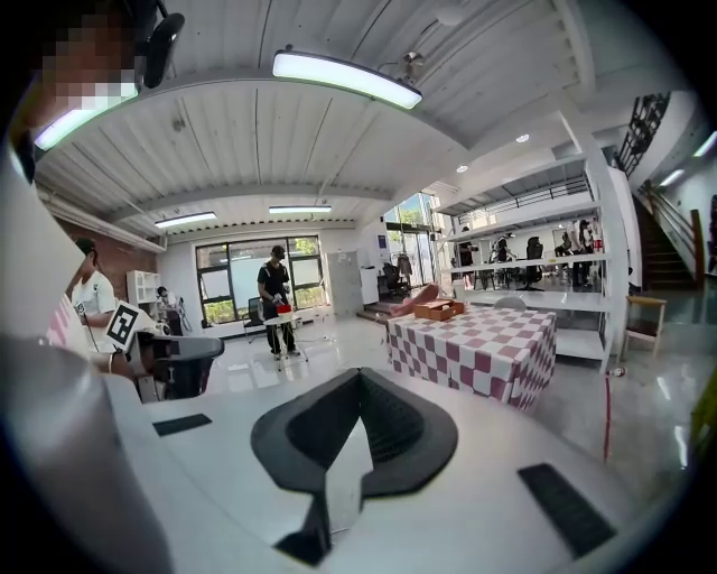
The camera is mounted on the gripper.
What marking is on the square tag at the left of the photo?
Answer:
The tag has a black-and-white blocky marker pattern on it.
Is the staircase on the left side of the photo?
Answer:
No, it's on the right.
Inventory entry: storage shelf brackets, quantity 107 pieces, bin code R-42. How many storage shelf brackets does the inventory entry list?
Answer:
The entry lists 107 pieces.
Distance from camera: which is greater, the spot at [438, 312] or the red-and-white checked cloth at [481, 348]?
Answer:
The spot at [438, 312].
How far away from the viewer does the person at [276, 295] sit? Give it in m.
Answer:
Around 2.36 m.
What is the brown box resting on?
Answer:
The brown box is on the table covered with a checked cloth.
